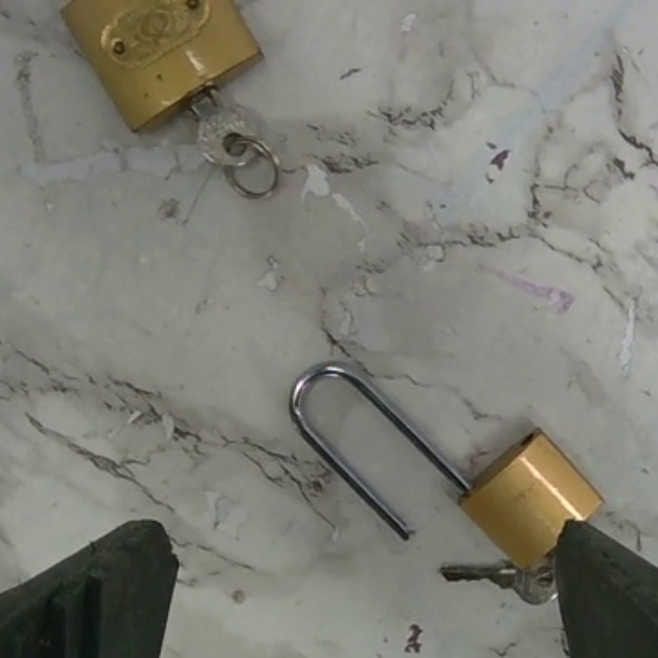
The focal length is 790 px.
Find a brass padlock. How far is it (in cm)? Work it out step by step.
Location: (167, 46)
Opposite edges: (127, 121), (256, 46)
Size in pixels = sqrt((256 - 127)**2 + (121 - 46)**2) = 149 px
True size ~ 3.6 cm
Distance = focal length * true size / size in pixels = 790 * 3.6 / 149 = 19.1 cm
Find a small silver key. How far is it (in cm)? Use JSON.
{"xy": [528, 582], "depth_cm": 22.5}
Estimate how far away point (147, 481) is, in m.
0.222
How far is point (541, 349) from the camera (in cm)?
21.0
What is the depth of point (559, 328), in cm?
20.8
